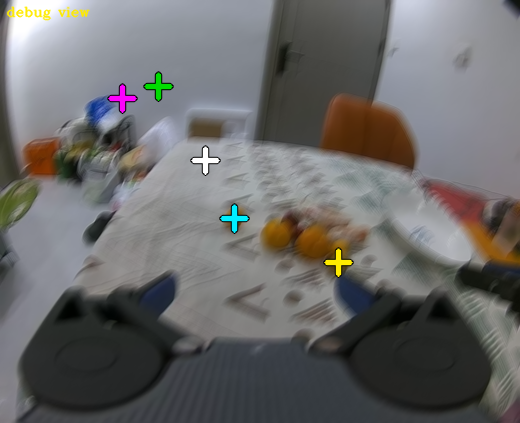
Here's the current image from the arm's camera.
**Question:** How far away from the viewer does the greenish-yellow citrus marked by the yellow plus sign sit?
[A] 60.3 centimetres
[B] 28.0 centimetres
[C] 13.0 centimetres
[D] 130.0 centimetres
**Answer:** [B] 28.0 centimetres

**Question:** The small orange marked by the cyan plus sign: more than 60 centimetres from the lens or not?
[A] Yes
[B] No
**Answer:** [B] No

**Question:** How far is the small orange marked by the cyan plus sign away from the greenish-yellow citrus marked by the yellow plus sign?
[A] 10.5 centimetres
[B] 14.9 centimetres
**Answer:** [B] 14.9 centimetres

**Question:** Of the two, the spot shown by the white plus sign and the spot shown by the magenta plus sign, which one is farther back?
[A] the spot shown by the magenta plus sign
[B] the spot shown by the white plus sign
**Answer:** [A] the spot shown by the magenta plus sign

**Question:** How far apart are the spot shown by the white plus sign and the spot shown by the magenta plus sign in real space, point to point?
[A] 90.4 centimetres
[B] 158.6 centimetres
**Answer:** [B] 158.6 centimetres

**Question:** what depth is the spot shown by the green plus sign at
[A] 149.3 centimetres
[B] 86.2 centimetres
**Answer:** [A] 149.3 centimetres

